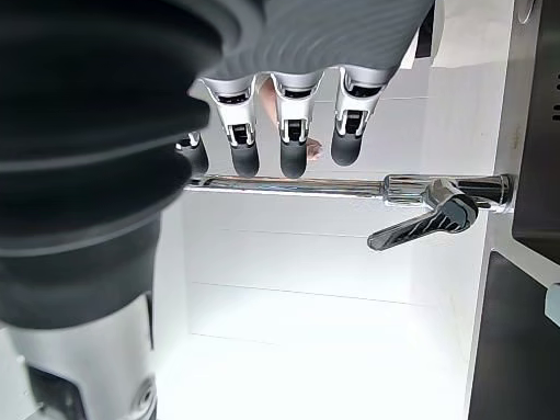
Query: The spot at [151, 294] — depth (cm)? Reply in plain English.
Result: Maybe 7.2 cm.
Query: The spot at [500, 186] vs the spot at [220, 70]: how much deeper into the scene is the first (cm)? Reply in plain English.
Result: The spot at [500, 186] sits 28.4 cm further back.
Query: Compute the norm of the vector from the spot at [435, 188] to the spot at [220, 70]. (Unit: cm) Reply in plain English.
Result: ~34.3 cm
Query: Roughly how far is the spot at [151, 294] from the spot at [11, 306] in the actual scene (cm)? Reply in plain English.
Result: About 2.4 cm apart.
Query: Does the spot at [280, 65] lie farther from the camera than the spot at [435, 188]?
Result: Nope.
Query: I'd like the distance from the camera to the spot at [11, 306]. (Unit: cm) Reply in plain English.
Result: It's roughly 5.4 cm from the lens.
